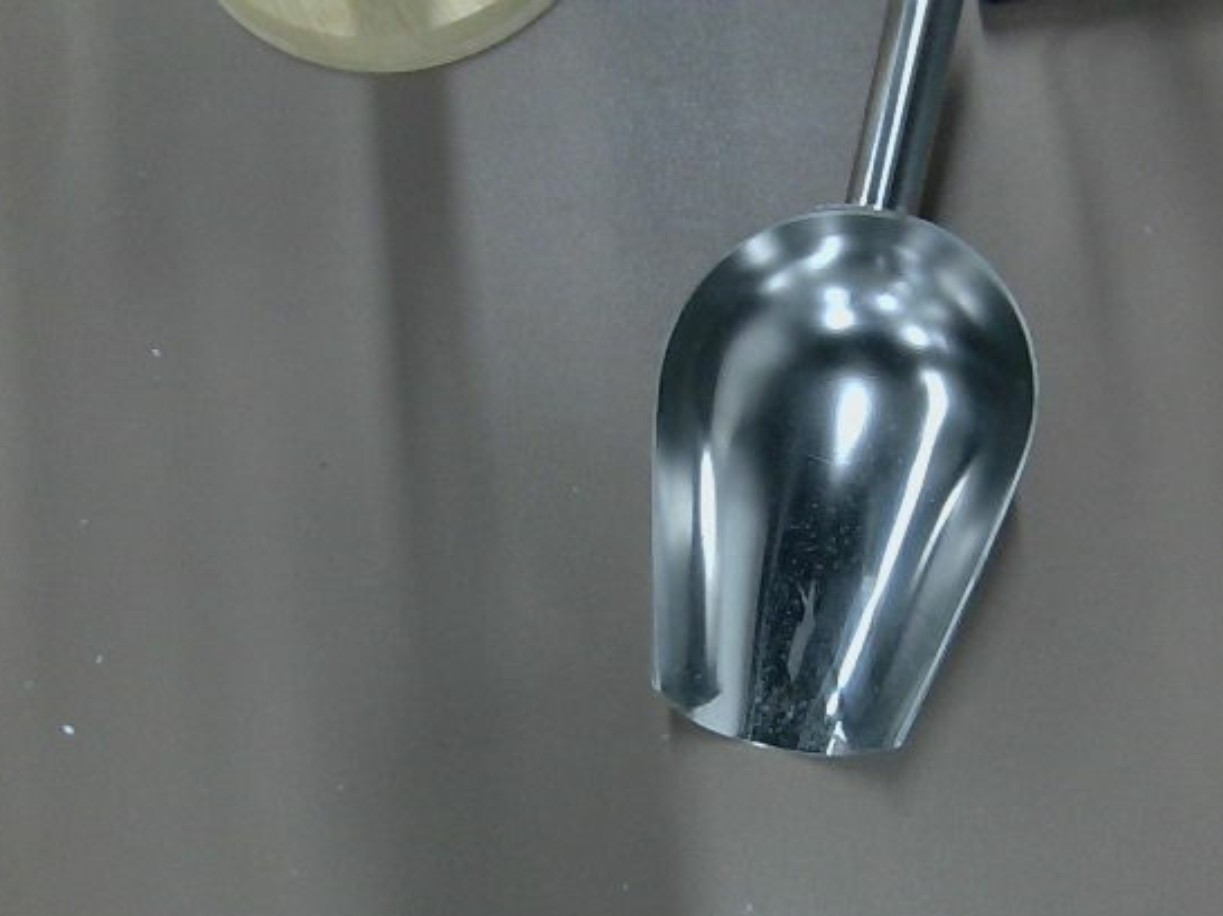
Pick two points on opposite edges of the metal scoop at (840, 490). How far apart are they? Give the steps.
Actual size ≈ 16.5 cm
Edges: (827, 756), (859, 141)
Size in the image = √((859 − 827)² + (756 − 141)²) = 616 px
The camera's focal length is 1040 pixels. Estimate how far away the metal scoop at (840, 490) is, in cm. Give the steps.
Distance = focal length × actual size / size in the image = 1040 × 16.5 / 616 = 27.9 cm
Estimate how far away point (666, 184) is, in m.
0.314
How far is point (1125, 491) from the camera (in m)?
0.297
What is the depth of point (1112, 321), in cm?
30.1
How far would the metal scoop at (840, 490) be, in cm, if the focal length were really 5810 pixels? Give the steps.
Distance = focal length × actual size / size in the image = 5810 × 16.5 / 616 = 155.6 cm
